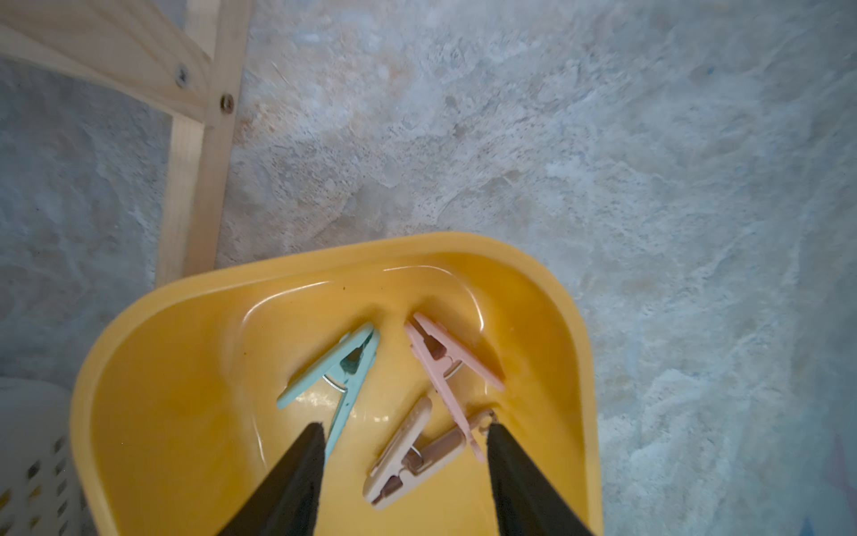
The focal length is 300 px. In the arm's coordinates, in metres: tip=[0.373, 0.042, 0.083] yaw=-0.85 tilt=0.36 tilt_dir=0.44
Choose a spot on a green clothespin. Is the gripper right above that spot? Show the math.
Green clothespin: at (343, 370)
Where the gripper would land: (398, 351)
Offset right in the image ≈ -0.028 m
Offset up in the image ≈ -0.003 m
Image right, in the arm's axes = (cos(yaw), sin(yaw)) = (cos(-0.85), sin(-0.85)) = (0.660, -0.751)
Image up, in the arm's axes = (-sin(yaw), cos(yaw)) = (0.751, 0.660)
Move = offset right × image right + offset up × image up = -0.028 × (0.660, -0.751) + (-0.003) × (0.751, 0.660) = (-0.021, 0.019) m
Target = tip + move = (0.373, 0.042) + (-0.021, 0.019) = (0.352, 0.061) m
Length of the move = √((-0.021)² + 0.019²) = 0.028 m
Lined up (within 0.02 m)? 0.028 ≥ 0.02, so no
